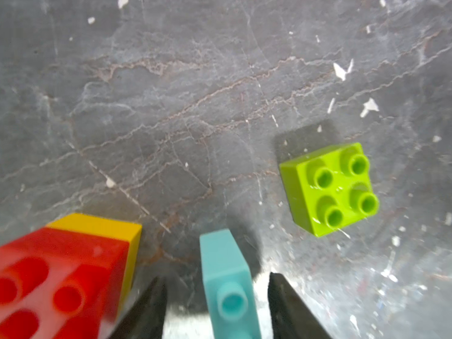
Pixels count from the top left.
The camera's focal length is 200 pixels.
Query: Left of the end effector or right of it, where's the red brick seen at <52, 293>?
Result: Left.
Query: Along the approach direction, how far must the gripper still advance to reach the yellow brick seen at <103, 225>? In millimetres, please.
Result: 7 mm.
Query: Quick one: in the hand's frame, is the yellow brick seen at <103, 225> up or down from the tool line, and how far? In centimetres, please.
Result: 3.0 cm up.
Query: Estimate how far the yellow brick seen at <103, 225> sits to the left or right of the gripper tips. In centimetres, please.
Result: 4.9 cm left.
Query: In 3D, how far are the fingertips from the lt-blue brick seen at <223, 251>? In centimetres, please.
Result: 2.6 cm.
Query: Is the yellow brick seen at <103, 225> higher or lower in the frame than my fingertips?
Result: Higher.
